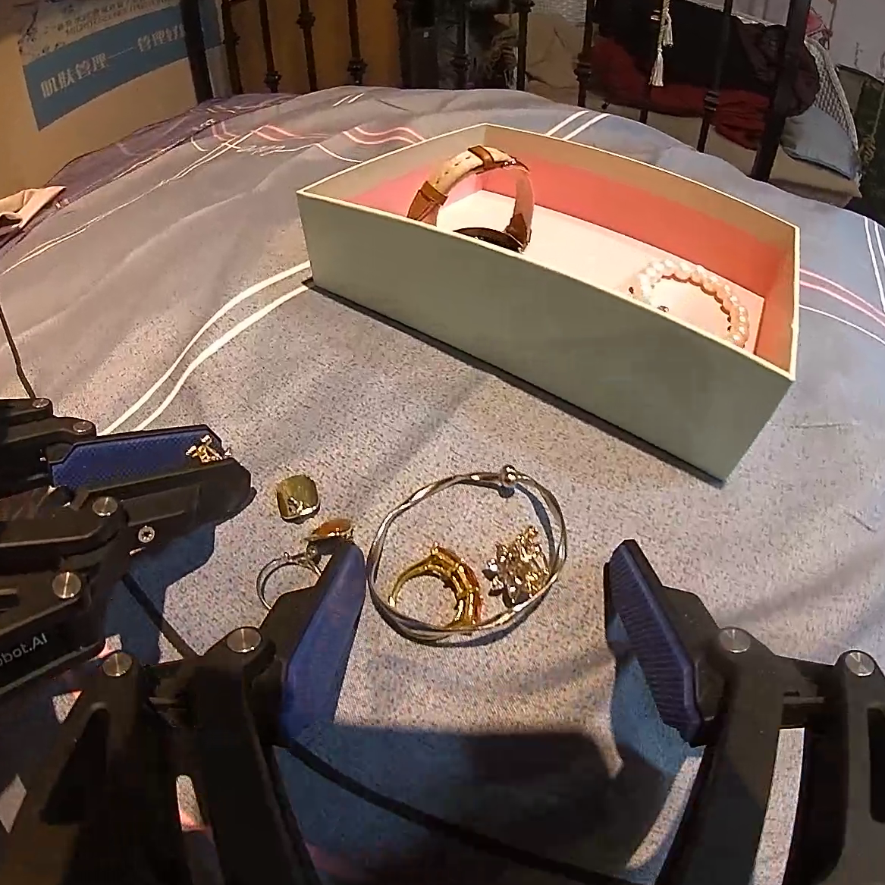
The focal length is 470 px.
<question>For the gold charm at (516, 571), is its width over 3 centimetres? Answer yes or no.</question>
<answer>No.</answer>
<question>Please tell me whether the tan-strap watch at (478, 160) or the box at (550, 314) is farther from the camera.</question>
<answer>tan-strap watch</answer>
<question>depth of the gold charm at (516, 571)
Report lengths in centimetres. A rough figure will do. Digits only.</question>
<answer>12</answer>
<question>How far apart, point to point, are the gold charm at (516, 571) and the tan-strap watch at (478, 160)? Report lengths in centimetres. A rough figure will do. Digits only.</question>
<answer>17</answer>
